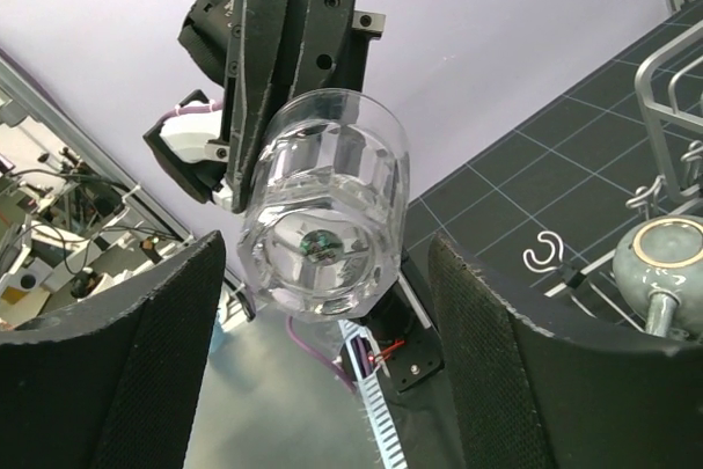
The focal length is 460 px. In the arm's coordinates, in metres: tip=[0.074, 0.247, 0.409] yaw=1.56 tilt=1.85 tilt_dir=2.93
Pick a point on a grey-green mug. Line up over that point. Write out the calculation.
Grey-green mug: pixel (657, 263)
Spot straight below the gripper: (325, 246)
Error right in the image ≈ 0.135 m
Error up in the image ≈ 0.163 m (measured parallel to the ground, though from here the point appears below the landing spot)
Image right, in the arm's axes = (cos(yaw), sin(yaw)) = (cos(1.56), sin(1.56)) = (0.011, 1.000)
Image up, in the arm's axes = (-sin(yaw), cos(yaw)) = (-1.000, 0.011)
Move = error right * image right + error up * image up = 0.135 * (0.011, 1.000) + 0.163 * (-1.000, 0.011) = (-0.162, 0.137) m
Target = tip + move = (0.074, 0.247) + (-0.162, 0.137) = (-0.088, 0.384) m
Distance to move = sqrt((-0.162)^2 + 0.137^2) = 0.212 m
Already lined up (within 0.02 m)? 0.212 >= 0.02, so no
